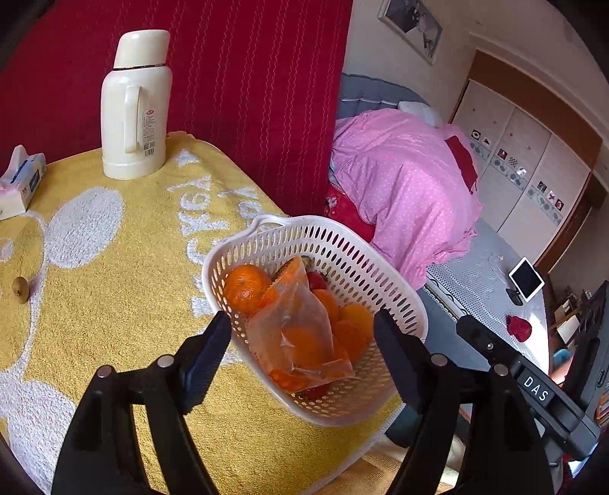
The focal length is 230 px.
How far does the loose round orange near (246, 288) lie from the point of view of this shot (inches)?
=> About 6.7in
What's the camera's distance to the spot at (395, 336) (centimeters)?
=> About 8.6cm
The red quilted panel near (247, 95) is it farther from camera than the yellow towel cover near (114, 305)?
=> Yes
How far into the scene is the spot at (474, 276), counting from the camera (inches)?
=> About 39.8in
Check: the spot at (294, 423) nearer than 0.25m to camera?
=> Yes
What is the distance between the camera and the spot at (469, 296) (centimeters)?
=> About 88.1cm
